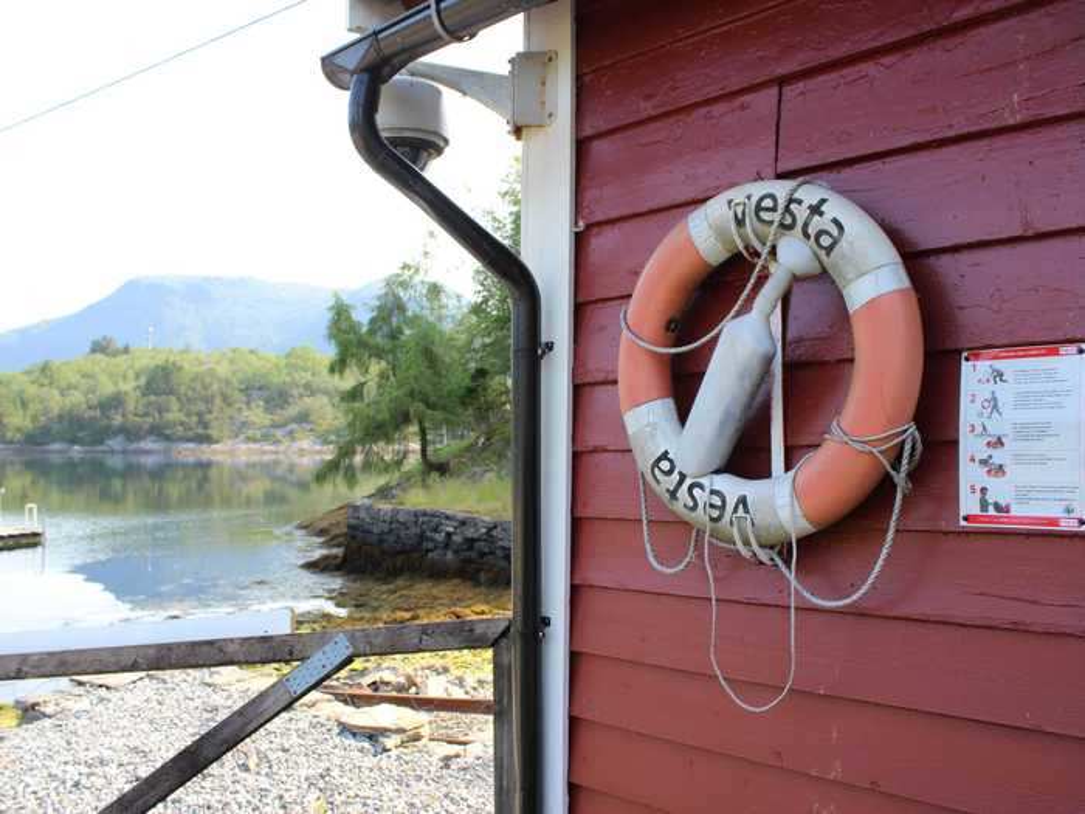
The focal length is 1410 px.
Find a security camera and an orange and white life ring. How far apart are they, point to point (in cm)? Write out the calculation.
Security camera: at (413, 120), depth ≈ 391.8 cm
Orange and white life ring: at (870, 371), depth ≈ 289.7 cm
Difference across the image ≈ 125.9 cm
Depth difference = 391.8 - 289.7 = 102.1 cm
Straight-line distance = √(difference across the image² + depth difference²) = √(125.9² + 102.1²) = 162.1 cm
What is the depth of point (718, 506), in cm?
310.0
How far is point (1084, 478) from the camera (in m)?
2.731
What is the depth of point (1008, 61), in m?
2.845
